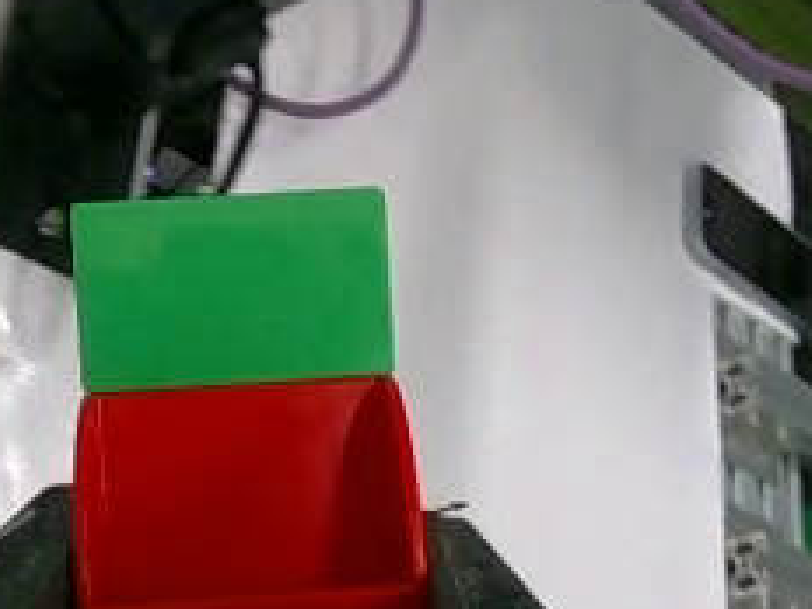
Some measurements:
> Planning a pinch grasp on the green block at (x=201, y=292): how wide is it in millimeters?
18 millimeters.
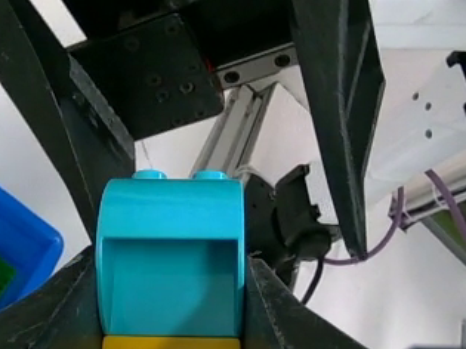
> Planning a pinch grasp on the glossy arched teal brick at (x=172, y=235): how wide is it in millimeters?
32 millimeters.
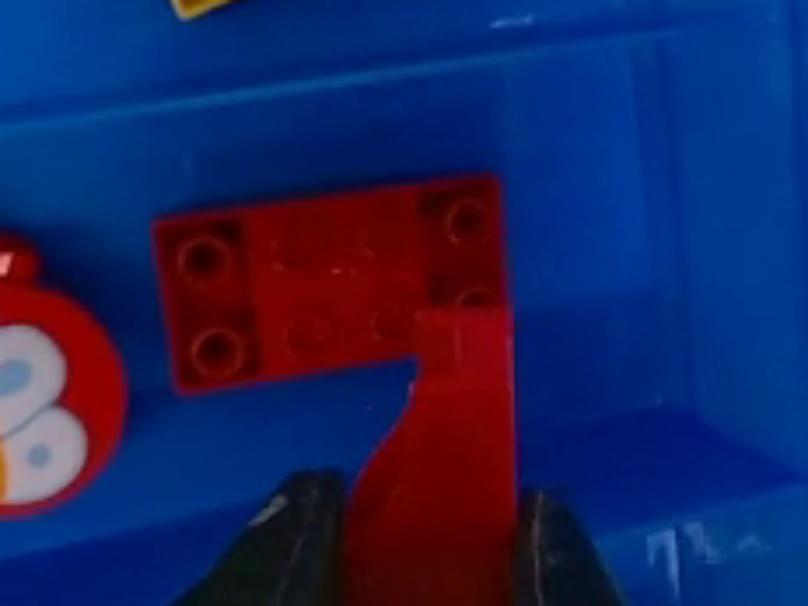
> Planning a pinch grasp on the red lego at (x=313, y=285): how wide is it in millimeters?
30 millimeters.
